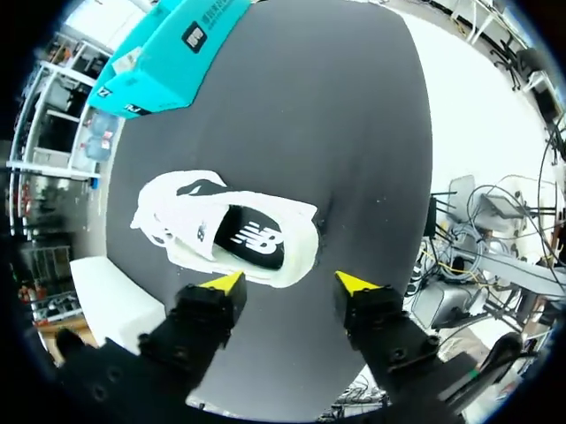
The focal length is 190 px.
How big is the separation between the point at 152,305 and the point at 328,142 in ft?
1.447

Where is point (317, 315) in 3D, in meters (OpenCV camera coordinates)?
(0.044, 0.156, 0.234)

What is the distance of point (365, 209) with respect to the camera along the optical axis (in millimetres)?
225

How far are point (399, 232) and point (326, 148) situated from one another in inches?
5.87

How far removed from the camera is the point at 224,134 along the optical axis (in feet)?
0.859

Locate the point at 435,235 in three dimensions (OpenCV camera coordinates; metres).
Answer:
(0.777, 0.145, 0.741)

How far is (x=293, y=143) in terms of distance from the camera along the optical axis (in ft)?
0.794

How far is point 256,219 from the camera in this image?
202 millimetres

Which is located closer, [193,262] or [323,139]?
[193,262]

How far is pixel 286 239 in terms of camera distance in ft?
0.465

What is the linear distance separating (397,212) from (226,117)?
28.8 cm

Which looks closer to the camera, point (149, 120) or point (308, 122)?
point (308, 122)

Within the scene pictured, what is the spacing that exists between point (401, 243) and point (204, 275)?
29.8cm

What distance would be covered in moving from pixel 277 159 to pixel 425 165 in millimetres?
215

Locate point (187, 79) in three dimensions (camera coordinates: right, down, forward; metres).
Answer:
(-0.177, -0.228, 0.235)

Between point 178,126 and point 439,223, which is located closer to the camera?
point 178,126

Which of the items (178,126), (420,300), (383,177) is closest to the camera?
(383,177)

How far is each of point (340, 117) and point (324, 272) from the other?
21.3cm

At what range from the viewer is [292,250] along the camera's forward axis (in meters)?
0.138

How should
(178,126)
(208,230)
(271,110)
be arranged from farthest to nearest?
(178,126), (271,110), (208,230)

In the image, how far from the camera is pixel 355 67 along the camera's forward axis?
224 mm

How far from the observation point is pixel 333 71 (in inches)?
9.07

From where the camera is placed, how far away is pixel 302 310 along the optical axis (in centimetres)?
23.8
